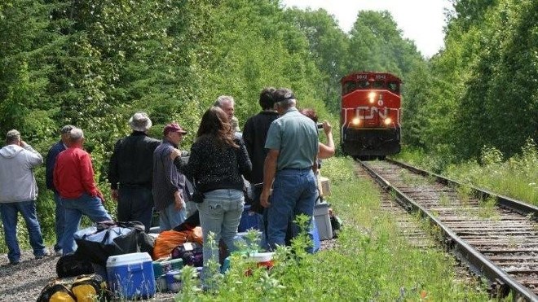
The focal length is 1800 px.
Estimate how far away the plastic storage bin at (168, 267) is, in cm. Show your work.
Endpoints: (153, 269), (183, 265)
Real size ≈ 30.2 cm
Size in the image = √((183 - 153)² + (269 - 265)²) = 30 px
Depth = focal length · real size / size in the image = 1800 · 30.2 / 30 = 1812.0 cm
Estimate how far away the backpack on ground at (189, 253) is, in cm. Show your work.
Endpoints: (171, 254), (202, 254)
Real size ≈ 32.7 cm
Size in the image = 202 - 171 = 31 px
Depth = focal length · real size / size in the image = 1800 · 32.7 / 31 = 1898.7 cm
